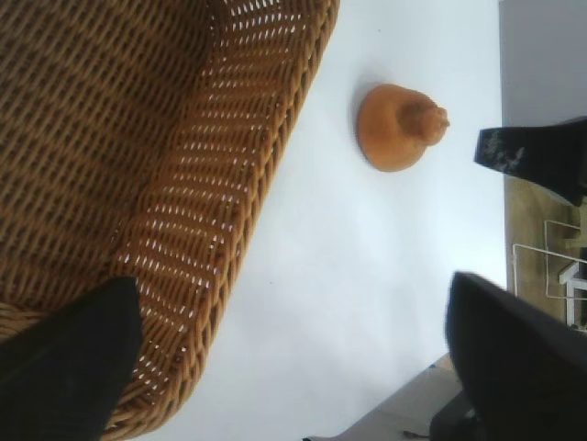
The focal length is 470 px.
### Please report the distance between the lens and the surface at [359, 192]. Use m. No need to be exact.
0.48m

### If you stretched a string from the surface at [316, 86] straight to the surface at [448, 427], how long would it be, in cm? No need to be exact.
41cm

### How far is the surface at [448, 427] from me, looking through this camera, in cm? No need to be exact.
54cm

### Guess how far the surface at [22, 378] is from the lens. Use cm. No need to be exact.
7cm

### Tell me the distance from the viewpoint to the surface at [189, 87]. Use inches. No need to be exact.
13in

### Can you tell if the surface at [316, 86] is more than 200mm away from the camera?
yes

